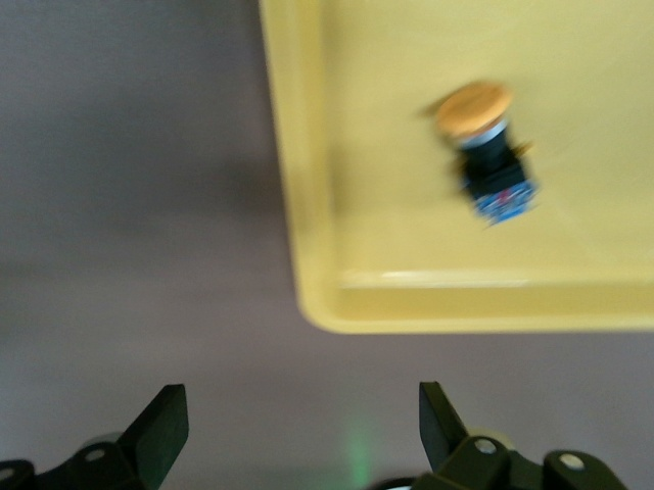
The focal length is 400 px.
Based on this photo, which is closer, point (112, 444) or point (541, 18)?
point (112, 444)

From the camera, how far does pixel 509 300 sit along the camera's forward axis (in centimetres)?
30.7

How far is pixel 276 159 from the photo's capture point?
24.7 cm

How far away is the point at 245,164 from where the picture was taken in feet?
0.820

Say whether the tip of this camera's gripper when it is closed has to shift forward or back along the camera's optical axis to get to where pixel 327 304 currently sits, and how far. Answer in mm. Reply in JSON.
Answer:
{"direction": "forward", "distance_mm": 140}

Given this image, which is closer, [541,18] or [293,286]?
[541,18]

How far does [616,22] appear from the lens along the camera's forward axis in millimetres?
195

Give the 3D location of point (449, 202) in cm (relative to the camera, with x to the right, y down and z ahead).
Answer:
(8.0, -2.9, 26.4)

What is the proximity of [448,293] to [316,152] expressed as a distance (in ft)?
0.516

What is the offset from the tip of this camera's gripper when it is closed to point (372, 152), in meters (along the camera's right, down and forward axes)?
(0.037, -0.117, 0.078)

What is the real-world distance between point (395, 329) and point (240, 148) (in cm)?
17.7

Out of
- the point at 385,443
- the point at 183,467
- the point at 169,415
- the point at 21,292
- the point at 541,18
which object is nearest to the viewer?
the point at 169,415

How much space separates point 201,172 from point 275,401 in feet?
0.914

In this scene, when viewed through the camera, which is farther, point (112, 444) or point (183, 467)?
point (183, 467)

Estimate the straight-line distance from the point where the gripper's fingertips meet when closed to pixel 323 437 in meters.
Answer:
0.356

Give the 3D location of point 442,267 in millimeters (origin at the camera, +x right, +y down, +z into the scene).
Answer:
(87, 16, 302)

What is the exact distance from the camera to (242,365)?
38.7 cm

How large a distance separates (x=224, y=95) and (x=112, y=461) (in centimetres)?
18.7

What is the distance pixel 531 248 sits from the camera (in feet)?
0.943

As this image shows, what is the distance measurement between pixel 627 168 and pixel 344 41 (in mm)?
193

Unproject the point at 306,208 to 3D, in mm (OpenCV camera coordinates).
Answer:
(-15, -24, 248)

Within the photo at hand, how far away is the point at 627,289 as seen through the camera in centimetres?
30.5

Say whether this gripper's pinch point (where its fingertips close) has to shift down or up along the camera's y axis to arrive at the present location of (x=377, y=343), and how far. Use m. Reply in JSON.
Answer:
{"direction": "down", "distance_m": 0.028}

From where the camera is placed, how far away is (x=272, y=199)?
0.872 feet

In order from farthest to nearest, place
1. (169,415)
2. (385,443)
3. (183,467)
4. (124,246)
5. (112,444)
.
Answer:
(183,467) → (385,443) → (124,246) → (169,415) → (112,444)

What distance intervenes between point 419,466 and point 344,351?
269mm

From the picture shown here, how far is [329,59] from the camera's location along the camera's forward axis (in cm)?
20.8
